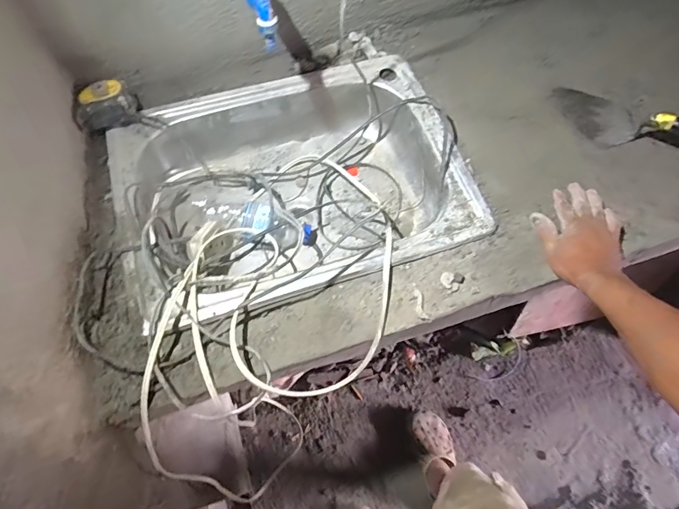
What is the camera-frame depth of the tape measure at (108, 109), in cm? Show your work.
Edges: (75, 106), (141, 106)
True size parallel to the image plane ≈ 10.3 cm
Apparent size = 141 − 75 = 66 px
Focal length ≈ 420 px
Depth = focal length × true size / apparent size = 420 × 10.3 / 66 = 65.5 cm
